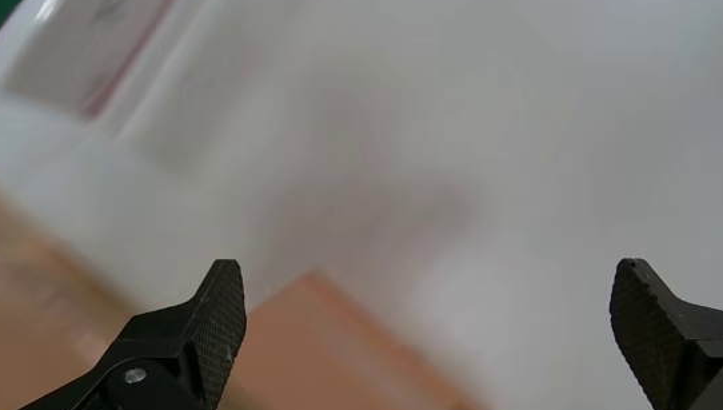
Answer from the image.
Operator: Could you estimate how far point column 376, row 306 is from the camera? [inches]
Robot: 15.7
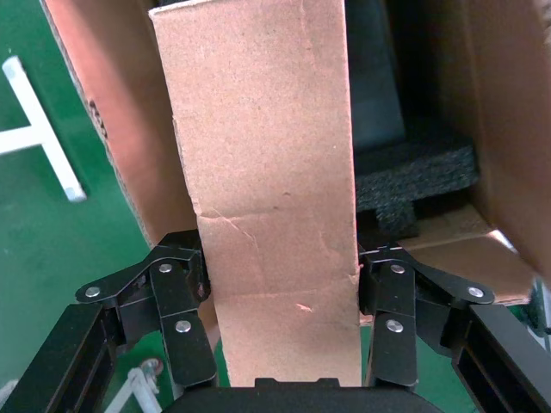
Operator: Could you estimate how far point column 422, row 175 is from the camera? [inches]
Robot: 15.9
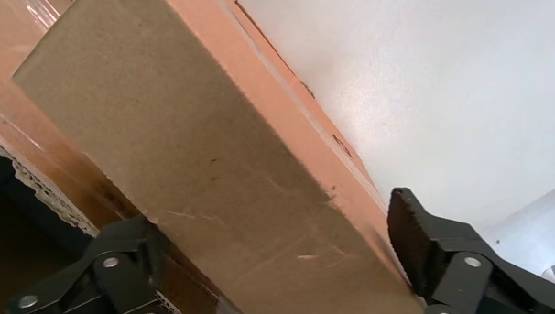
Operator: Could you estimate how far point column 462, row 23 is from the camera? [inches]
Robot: 12.6
